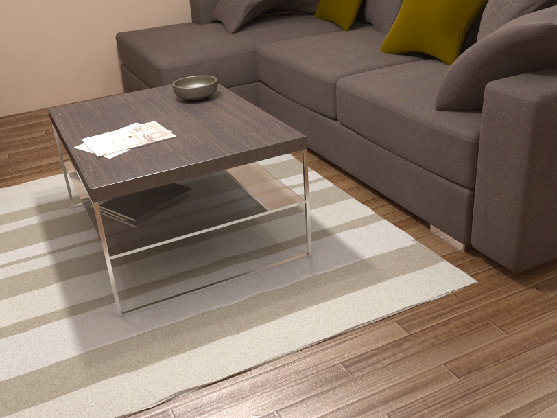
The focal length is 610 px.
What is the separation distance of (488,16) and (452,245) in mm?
1064

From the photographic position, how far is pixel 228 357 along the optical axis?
6.91 feet

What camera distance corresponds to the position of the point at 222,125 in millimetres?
2583

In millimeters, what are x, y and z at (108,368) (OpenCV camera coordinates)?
(-586, 551, 2086)

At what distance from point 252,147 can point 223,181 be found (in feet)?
1.54

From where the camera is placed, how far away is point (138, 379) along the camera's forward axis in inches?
80.2

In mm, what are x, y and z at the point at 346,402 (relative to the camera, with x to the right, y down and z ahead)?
(209, 599, 1905)

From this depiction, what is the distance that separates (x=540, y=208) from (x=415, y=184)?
2.04ft

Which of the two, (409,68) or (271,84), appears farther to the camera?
(271,84)

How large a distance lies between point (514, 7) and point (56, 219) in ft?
7.89

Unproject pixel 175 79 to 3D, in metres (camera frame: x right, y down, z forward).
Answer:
(-0.65, -0.82, 3.81)

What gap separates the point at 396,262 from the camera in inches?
101

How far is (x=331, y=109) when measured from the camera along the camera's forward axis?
3265 millimetres

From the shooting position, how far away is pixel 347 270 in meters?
2.54

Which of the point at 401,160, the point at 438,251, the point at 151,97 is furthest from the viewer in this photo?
the point at 151,97

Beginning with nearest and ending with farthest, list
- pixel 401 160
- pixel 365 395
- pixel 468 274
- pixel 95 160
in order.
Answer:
pixel 365 395, pixel 95 160, pixel 468 274, pixel 401 160

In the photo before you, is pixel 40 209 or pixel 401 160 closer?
pixel 401 160

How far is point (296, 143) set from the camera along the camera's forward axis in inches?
94.4

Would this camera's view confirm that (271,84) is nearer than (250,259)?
No

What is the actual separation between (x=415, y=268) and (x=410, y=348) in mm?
495

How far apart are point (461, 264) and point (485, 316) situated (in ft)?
1.13

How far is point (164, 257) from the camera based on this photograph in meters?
2.71

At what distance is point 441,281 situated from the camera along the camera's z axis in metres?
2.44
